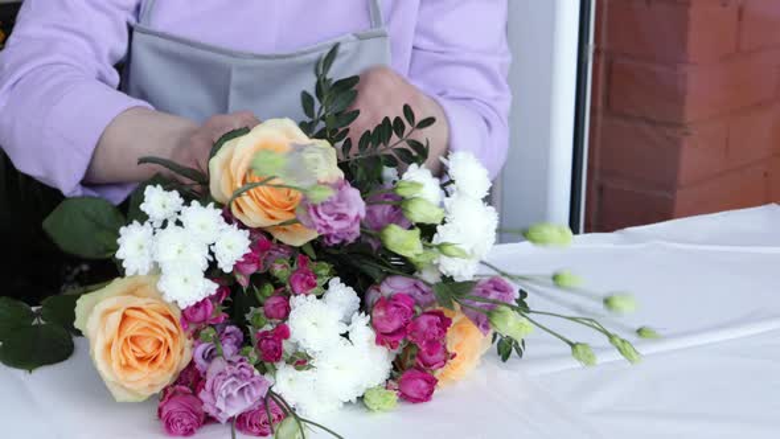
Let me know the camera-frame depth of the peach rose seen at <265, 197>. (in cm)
Estimated at 114.6 cm.
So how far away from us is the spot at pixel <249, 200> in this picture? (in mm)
1146 mm, roughly.
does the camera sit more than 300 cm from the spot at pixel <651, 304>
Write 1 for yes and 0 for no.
0
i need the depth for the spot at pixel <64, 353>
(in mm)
The depth is 1306 mm.
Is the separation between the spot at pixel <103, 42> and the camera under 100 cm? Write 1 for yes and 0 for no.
0
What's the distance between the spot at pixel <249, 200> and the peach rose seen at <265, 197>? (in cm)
Looks like 1.1 cm.
